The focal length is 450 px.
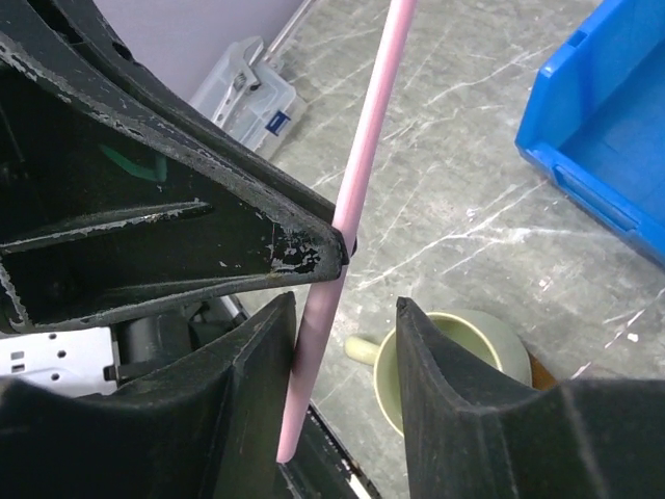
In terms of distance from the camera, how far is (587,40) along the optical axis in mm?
290

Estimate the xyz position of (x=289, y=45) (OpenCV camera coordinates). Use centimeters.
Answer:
(-5.5, -26.4, 58.5)

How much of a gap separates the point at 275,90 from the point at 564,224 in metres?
0.34

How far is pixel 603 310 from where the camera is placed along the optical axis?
350 mm

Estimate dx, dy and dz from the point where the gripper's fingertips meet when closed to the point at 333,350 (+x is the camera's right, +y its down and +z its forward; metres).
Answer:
(-0.003, 0.087, 0.319)

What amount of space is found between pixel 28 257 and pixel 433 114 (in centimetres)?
41.4

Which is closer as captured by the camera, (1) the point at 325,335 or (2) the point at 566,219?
(1) the point at 325,335

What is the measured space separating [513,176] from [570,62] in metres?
0.12

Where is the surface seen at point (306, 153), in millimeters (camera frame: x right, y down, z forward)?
(-31, -114, 537)

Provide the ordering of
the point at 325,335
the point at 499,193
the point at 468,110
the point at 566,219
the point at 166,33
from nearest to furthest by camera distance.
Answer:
the point at 325,335 → the point at 566,219 → the point at 499,193 → the point at 468,110 → the point at 166,33

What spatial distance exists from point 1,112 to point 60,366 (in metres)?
0.33

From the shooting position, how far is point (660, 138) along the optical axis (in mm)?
349

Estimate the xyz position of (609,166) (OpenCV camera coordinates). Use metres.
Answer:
(0.234, -0.070, 0.365)

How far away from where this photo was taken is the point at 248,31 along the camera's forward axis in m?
0.61

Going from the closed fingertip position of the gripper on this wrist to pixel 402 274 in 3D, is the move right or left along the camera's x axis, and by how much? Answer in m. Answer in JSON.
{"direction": "right", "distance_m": 0.066}

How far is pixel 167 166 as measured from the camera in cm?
11.3

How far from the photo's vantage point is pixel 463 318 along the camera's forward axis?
0.30 metres

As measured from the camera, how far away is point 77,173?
0.381 ft

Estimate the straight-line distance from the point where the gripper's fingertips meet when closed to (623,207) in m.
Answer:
0.26

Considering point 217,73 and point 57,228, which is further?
point 217,73

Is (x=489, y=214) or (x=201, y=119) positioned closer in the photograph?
(x=201, y=119)

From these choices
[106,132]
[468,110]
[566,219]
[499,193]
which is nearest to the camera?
[106,132]

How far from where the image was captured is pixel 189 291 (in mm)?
123

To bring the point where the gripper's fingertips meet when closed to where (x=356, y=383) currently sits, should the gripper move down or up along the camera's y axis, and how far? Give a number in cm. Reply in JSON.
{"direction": "down", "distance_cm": 11.5}

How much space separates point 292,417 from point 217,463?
6.5 centimetres

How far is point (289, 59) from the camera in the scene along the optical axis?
0.58m

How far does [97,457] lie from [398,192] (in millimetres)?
436
